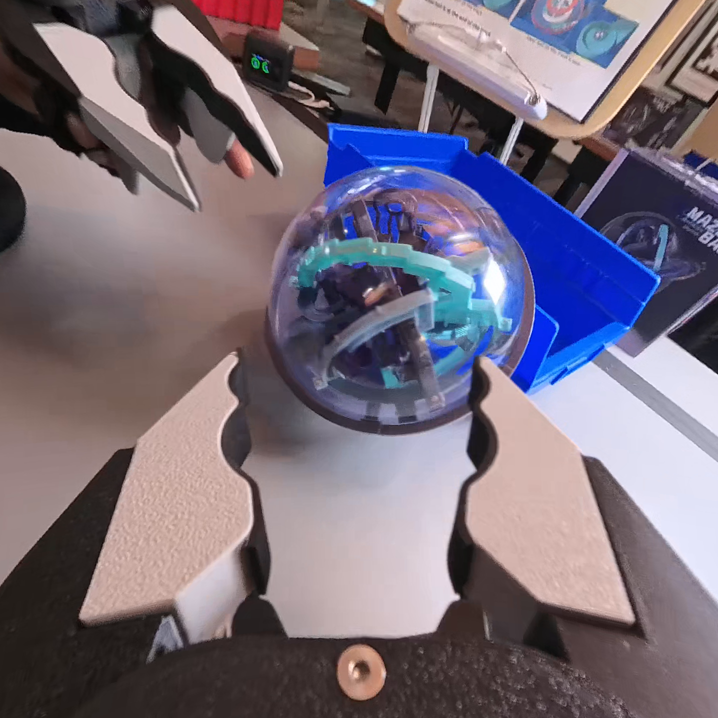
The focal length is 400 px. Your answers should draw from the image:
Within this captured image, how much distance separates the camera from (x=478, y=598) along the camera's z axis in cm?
6.9

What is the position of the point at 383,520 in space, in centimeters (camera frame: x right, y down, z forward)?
(1.6, 10.1, 24.3)

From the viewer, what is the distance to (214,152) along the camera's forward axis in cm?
27.0

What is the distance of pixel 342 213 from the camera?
20.3cm

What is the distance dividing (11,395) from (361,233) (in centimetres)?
21.6

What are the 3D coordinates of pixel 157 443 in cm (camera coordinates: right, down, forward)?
(-4.5, 1.9, 9.0)

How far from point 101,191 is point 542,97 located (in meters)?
0.474

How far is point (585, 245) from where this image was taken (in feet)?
1.431

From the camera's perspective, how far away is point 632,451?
1.192 feet

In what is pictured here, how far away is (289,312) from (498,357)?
106 millimetres

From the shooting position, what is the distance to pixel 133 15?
229mm

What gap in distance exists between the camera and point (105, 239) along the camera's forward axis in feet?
1.128

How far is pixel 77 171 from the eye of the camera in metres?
0.396

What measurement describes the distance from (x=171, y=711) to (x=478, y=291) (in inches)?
7.12

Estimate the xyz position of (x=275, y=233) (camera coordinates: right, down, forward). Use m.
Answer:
(-0.085, -0.128, 0.428)

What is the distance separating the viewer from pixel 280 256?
8.65 inches

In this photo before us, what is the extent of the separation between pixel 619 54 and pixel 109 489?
595 mm

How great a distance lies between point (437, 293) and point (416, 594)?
0.546 feet
